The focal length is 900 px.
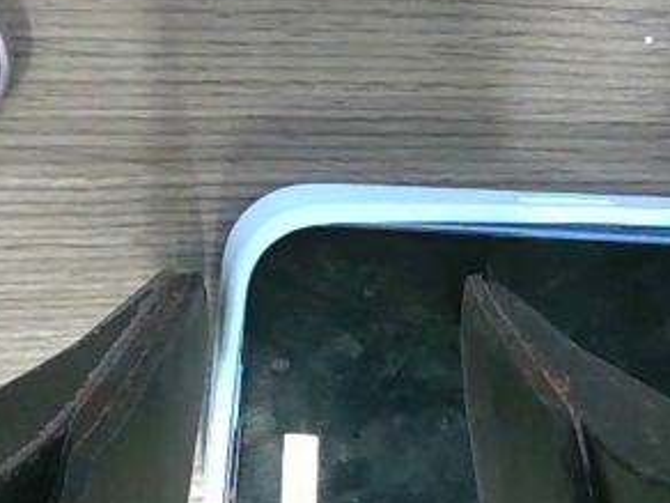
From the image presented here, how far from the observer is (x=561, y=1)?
0.475 ft

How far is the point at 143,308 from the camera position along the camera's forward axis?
0.126m

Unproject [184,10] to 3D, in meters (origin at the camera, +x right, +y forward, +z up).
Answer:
(-0.023, 0.135, 0.037)

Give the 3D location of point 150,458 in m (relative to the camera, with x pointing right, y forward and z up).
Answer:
(-0.022, 0.110, -0.025)

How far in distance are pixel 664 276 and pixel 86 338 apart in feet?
0.318

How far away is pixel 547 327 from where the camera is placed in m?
0.117

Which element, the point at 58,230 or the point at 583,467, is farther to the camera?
the point at 58,230

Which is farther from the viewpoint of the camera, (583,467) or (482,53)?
(482,53)

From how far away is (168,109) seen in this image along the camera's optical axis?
14.2 cm

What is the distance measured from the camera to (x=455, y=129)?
152 millimetres

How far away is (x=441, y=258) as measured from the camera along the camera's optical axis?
0.486 ft

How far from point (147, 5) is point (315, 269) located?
49mm

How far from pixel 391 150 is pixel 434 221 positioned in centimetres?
1.5

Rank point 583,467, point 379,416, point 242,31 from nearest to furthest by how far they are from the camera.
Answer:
point 583,467, point 242,31, point 379,416

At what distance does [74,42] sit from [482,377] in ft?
0.257

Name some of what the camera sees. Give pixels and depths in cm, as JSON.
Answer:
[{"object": "phone", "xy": [645, 343], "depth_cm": 16.1}, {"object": "blue case", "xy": [602, 205], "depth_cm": 15.8}]

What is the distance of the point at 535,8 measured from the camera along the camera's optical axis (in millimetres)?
145

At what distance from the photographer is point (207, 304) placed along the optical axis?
0.157 metres
